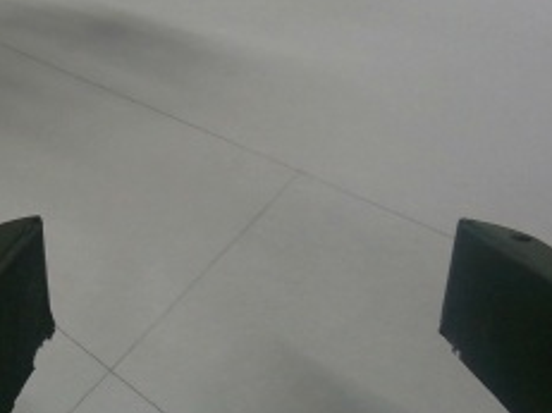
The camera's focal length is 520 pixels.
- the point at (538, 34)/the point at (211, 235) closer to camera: point at (211, 235)
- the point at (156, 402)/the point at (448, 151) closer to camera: point at (156, 402)
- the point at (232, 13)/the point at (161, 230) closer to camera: point at (161, 230)
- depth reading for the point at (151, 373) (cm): 13.1
